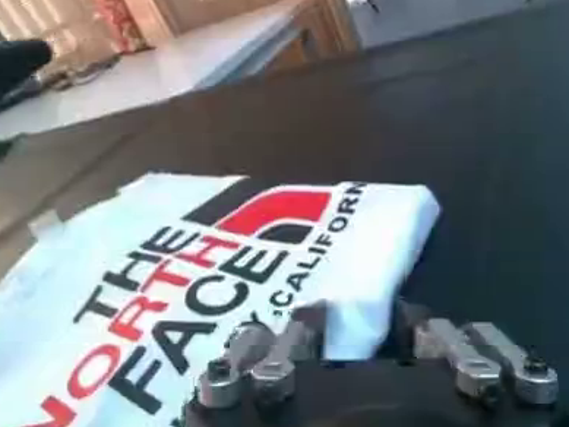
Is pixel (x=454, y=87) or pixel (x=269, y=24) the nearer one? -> pixel (x=454, y=87)
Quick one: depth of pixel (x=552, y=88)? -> 32 centimeters
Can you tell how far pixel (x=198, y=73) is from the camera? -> 86 centimeters
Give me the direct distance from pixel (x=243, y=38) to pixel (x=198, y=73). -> 15 centimeters
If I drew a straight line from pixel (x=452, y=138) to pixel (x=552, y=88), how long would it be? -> 8 centimeters
